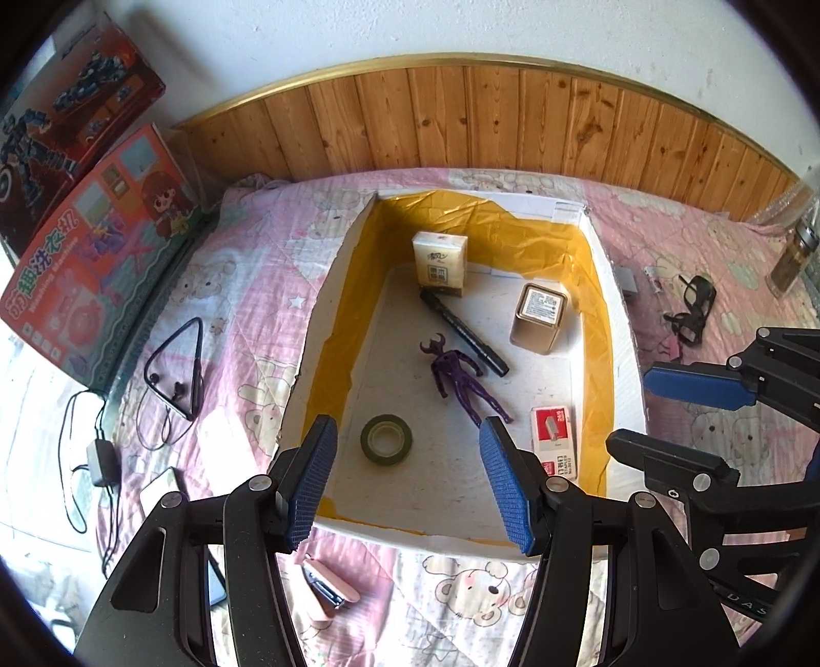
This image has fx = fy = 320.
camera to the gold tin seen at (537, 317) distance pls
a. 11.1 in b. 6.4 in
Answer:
a
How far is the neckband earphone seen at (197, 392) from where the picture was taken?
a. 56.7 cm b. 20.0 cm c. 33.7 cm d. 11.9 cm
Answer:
c
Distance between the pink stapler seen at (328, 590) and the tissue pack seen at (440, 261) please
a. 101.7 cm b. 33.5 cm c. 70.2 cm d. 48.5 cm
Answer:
b
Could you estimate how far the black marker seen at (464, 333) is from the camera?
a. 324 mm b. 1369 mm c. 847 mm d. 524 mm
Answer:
a
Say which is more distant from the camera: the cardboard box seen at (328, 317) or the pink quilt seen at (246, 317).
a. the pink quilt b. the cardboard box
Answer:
a
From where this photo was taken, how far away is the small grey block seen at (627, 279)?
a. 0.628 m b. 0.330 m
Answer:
b
